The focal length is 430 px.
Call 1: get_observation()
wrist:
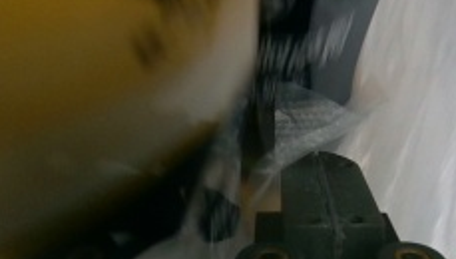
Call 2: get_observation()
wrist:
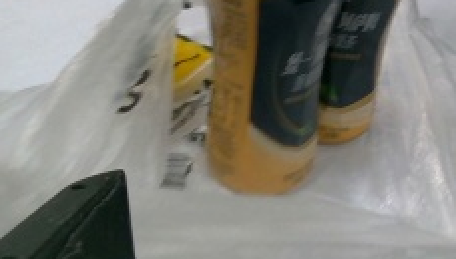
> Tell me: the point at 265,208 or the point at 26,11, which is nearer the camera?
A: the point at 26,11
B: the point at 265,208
B
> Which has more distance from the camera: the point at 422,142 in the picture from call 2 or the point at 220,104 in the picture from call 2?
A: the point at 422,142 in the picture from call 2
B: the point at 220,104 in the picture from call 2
A
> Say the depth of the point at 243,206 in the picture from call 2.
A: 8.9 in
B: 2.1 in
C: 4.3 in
A
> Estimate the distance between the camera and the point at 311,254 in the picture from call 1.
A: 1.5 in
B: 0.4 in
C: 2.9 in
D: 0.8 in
C
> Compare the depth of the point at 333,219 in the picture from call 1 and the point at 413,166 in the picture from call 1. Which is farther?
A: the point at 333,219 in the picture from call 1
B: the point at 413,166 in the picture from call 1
B
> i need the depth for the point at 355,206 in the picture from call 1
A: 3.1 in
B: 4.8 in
A
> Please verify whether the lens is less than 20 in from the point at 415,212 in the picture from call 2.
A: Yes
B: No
A
